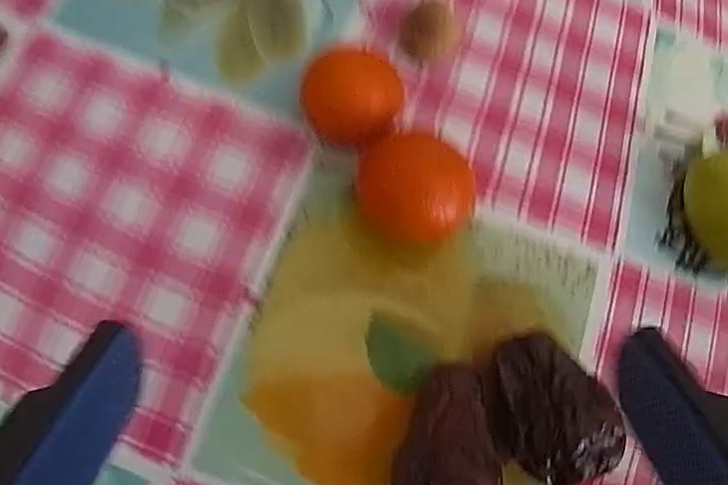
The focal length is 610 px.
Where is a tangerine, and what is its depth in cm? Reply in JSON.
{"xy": [349, 95], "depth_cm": 19.9}
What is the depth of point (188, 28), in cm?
22.9
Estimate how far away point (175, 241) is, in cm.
19.6
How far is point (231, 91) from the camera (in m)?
0.221
